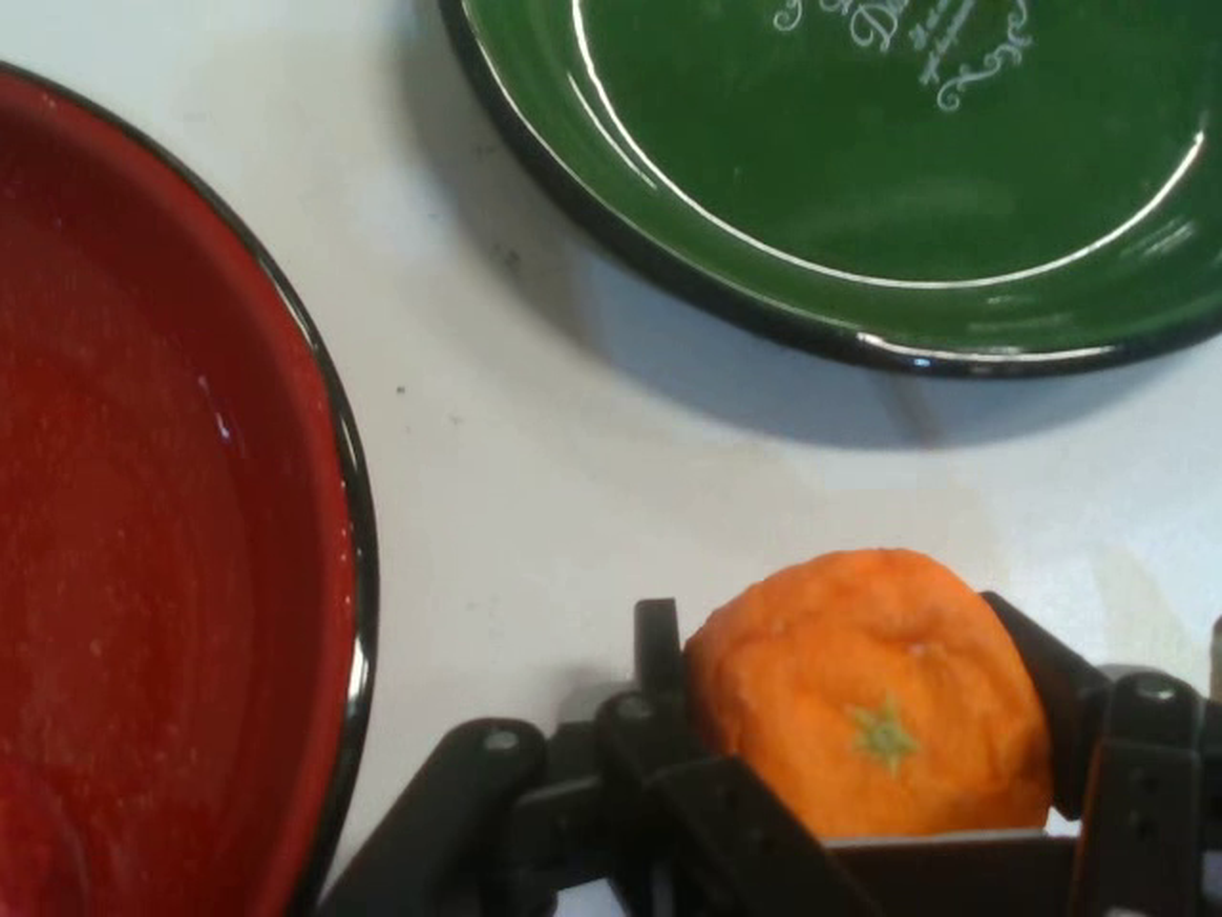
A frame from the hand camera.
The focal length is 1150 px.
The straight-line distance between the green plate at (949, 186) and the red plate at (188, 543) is 183 millimetres.
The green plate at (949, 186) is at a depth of 267 millimetres.
